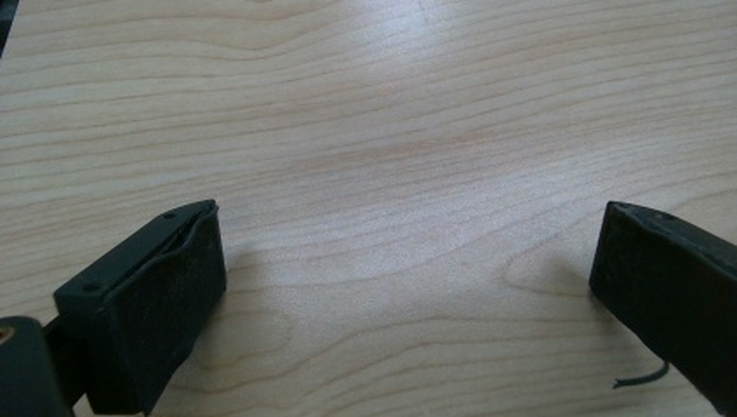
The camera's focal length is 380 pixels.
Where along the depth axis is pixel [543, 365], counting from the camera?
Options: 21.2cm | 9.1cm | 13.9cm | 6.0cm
9.1cm

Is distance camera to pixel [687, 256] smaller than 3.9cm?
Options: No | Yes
No

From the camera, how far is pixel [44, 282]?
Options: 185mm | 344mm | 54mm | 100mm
100mm

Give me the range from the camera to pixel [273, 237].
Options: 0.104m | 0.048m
0.104m

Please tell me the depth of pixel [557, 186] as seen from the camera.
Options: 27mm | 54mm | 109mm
109mm

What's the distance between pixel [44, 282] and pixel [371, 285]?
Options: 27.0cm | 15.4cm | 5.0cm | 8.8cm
8.8cm

